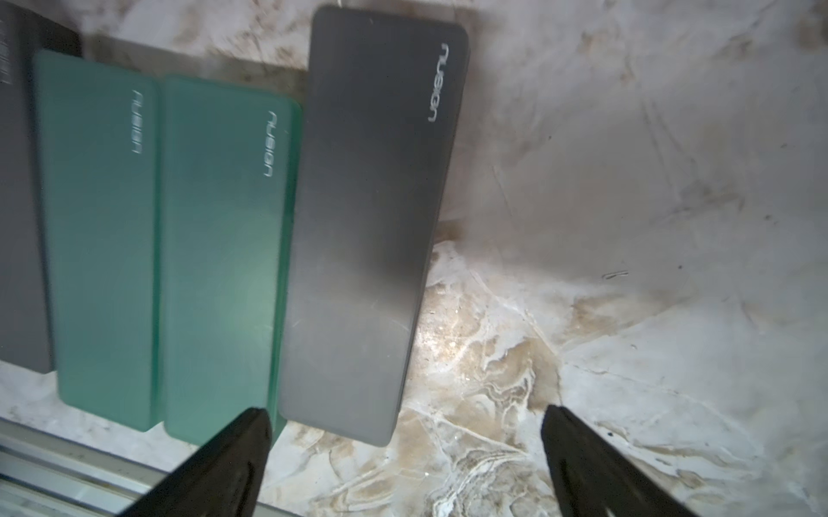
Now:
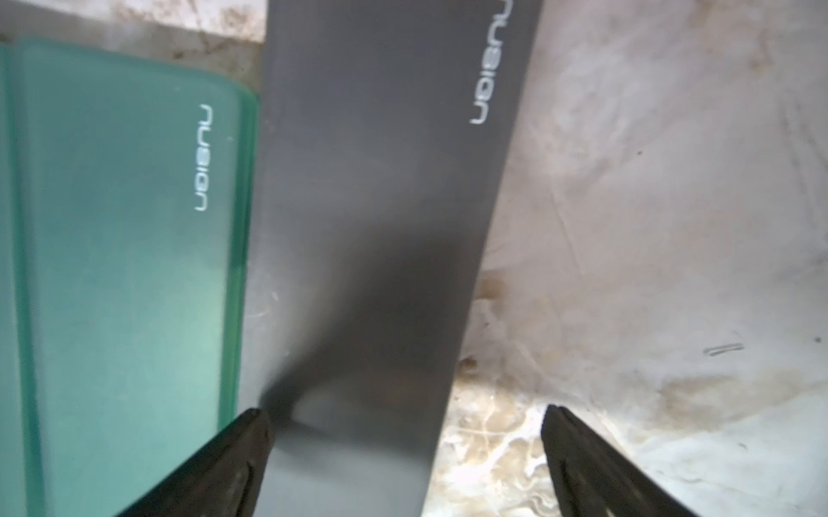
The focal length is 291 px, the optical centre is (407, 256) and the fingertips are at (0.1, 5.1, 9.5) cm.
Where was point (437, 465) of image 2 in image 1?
[418, 363]
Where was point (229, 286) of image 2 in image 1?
[283, 228]
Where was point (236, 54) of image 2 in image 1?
[284, 77]
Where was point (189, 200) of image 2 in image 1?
[260, 171]
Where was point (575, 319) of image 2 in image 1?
[511, 254]
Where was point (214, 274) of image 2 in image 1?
[274, 218]
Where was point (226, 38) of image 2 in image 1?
[278, 66]
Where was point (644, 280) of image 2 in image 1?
[557, 225]
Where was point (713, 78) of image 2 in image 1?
[596, 87]
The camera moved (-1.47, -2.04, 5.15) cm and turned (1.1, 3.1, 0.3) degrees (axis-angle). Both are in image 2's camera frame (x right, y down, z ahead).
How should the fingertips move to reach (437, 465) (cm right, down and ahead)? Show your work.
Same point in image 1: (418, 363)
Lens distortion: small
Without the rotation = (418, 363) rotated by (-1.1, -3.1, -0.3) degrees = (403, 369)
Parallax in y = 369 - 465 = -96 px
Pixels from centre = 369 - 256 = 113 px
Depth = (focal length · move down - pixels from centre · move ahead) / parallax = (291 · (-2.04) - 113 · 5.15) / (-96) = (-593.64 - 581.95) / (-96) = -1175.59 / (-96) = 12.2 cm
Right of the camera ≈ 1.3 cm
Down from the camera ≈ 8.2 cm
From the fingertips = (right, down, depth) - fingertips = (1.3, 8.2, 12.2) - (0.1, 5.1, 9.5) = (1.2, 3.1, 2.7) cm
Between the fingers? no
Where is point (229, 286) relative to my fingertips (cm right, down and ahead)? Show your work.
Same point in image 1: (283, 228)
Lens distortion: small
Without the rotation = (283, 228) rotated by (-1.1, -3.1, -0.3) degrees = (264, 234)
Parallax in y = 234 - 286 = -52 px
Pixels from centre = 234 - 256 = -22 px
Depth = (focal length · move down - pixels from centre · move ahead) / parallax = (291 · (-2.04) - (-22) · 5.15) / (-52) = (-593.64 - (-113.3)) / (-52) = -480.34 / (-52) = 9.2 cm
Right of the camera = (x - centre x) · depth / focal length = (229 - 407) · 9.2 / 291 = -5.6 cm
Down from the camera = (y - centre y) · depth / focal length = (286 - 256) · 9.2 / 291 = 0.9 cm
From the fingertips = (right, down, depth) - fingertips = (-5.6, 0.9, 9.2) - (0.1, 5.1, 9.5) = (-5.7, -4.2, -0.3) cm
Between the fingers? no
